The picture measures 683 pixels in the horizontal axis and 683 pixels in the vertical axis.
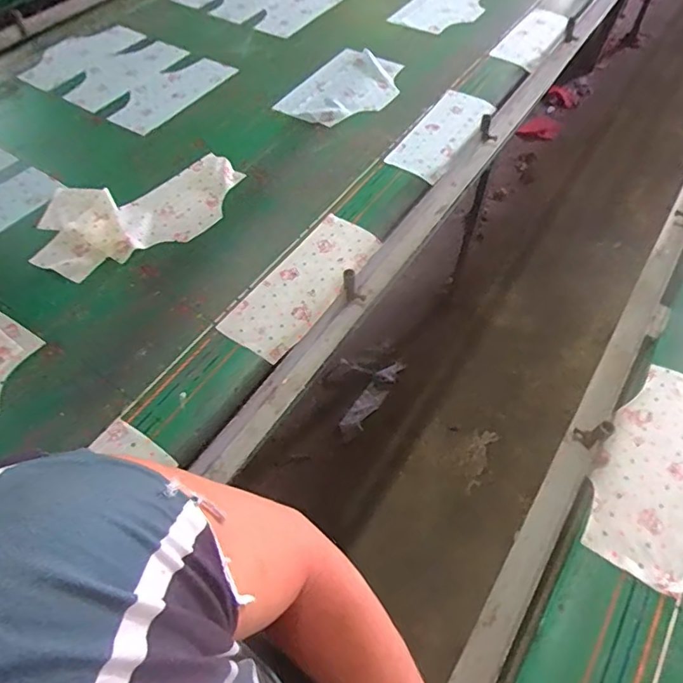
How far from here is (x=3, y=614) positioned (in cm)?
18.5

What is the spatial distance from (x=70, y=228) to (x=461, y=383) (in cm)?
135.5

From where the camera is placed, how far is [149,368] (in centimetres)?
78.7

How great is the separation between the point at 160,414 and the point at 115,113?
874 mm

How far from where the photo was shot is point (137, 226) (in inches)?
37.88

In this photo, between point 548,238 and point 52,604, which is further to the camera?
point 548,238

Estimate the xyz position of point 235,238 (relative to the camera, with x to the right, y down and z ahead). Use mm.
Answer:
(-203, -198, 973)

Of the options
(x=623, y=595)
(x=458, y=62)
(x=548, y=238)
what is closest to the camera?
(x=623, y=595)

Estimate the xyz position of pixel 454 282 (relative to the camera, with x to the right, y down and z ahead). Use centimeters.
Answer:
(45.6, -23.8, 205.0)

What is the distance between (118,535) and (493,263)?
213.2 centimetres

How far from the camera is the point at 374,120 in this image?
1177mm

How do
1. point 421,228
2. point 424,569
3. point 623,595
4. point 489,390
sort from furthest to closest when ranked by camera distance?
point 489,390
point 424,569
point 421,228
point 623,595

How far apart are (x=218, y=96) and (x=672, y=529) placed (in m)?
1.26

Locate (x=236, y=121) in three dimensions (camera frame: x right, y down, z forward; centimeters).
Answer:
(-25.0, -52.3, 120.3)

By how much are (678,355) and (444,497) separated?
3.189 feet

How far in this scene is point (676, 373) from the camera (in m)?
0.78

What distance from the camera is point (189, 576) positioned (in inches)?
9.96

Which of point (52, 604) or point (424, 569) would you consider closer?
point (52, 604)

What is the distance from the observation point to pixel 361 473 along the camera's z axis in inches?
66.90

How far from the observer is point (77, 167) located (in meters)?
1.17

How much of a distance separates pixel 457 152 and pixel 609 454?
2.320 ft

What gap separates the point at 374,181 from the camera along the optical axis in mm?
1036

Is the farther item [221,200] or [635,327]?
[221,200]
